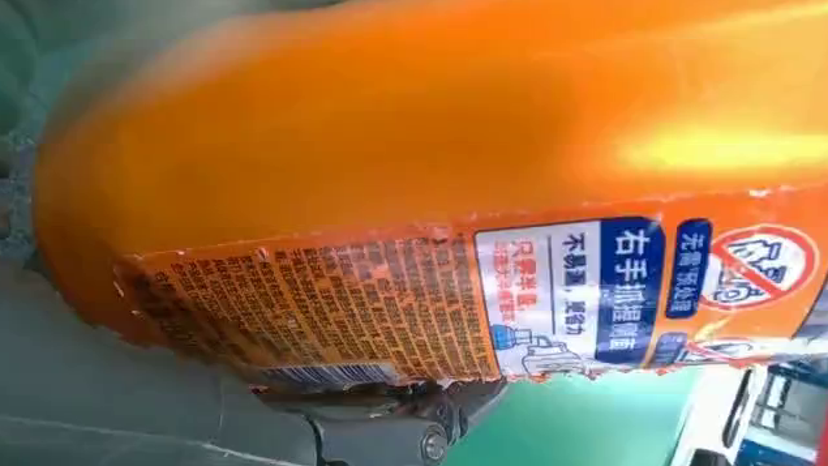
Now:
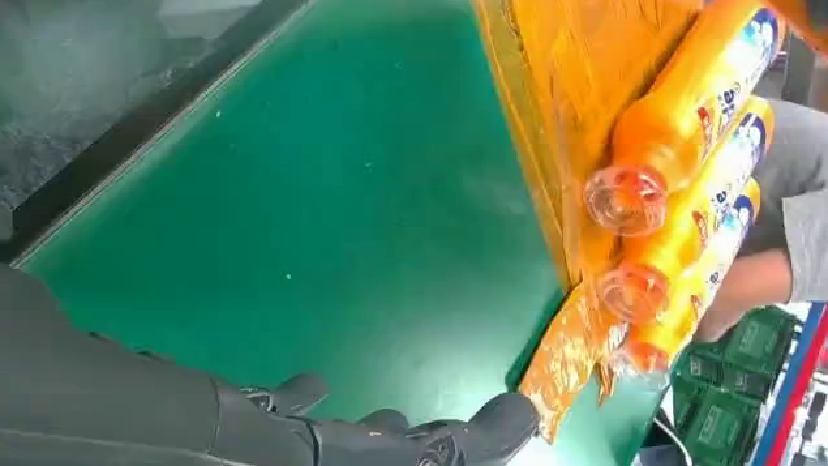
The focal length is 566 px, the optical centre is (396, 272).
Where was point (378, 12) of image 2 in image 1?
out of view
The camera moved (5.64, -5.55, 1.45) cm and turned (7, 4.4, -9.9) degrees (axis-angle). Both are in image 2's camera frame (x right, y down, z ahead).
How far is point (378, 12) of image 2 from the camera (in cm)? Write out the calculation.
In image 1: out of view, so can't triangulate
Depth by eye ≈ 26.7 cm
